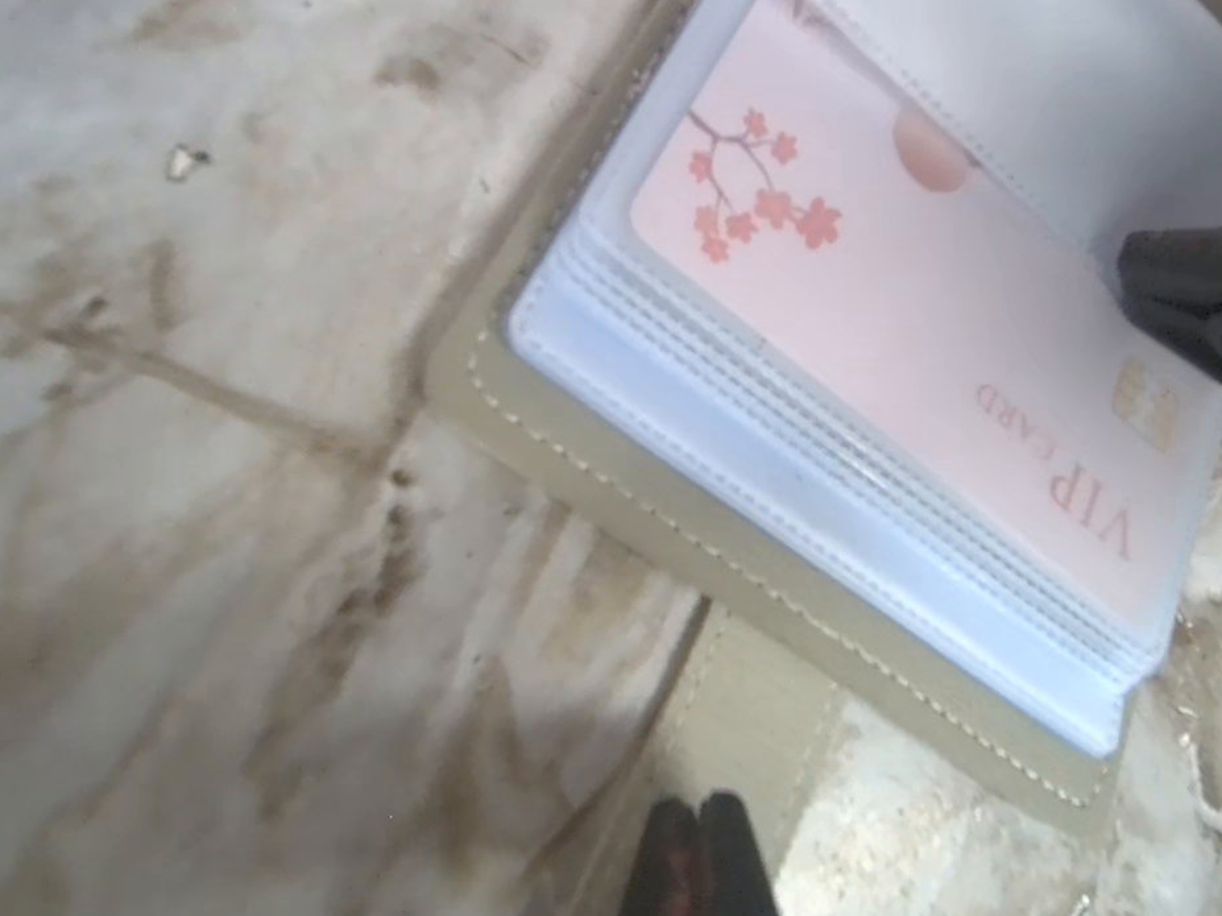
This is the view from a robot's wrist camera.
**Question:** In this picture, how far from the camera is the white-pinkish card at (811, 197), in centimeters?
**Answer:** Somewhere near 10.7 centimeters.

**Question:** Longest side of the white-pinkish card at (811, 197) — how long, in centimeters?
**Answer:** About 8.6 centimeters.

